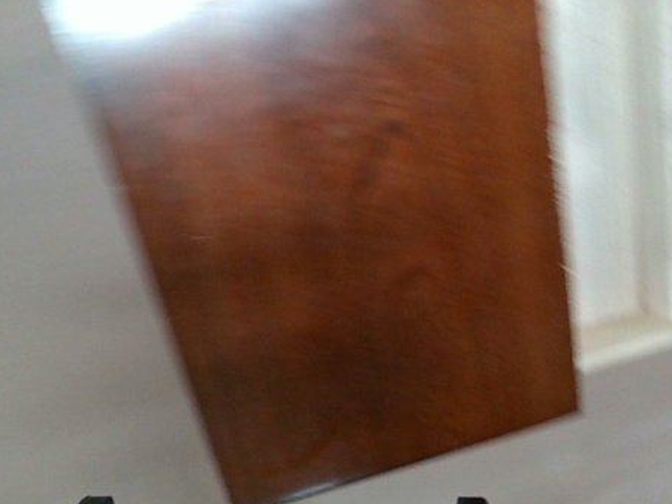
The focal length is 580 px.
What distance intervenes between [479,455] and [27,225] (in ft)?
1.728

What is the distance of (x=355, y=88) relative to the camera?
0.326 metres

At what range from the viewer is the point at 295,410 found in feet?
1.203

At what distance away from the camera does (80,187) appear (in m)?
0.508

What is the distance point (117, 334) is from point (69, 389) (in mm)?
74

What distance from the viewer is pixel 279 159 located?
0.328 metres

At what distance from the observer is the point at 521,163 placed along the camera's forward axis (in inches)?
13.97

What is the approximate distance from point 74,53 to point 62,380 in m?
0.356

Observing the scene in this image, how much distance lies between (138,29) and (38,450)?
1.461 feet

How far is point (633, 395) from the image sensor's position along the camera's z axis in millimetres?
671

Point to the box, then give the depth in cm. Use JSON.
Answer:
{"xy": [334, 202], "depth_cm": 33.9}

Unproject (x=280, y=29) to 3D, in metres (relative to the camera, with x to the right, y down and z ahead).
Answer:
(-0.029, -0.116, 0.312)

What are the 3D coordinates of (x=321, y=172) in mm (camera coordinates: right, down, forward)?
(-9, -44, 334)

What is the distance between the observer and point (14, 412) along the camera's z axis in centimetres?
54.0

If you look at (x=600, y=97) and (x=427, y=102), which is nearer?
(x=427, y=102)

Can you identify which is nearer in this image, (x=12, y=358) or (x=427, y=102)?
(x=427, y=102)

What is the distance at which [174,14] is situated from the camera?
11.86 inches

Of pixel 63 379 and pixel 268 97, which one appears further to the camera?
pixel 63 379
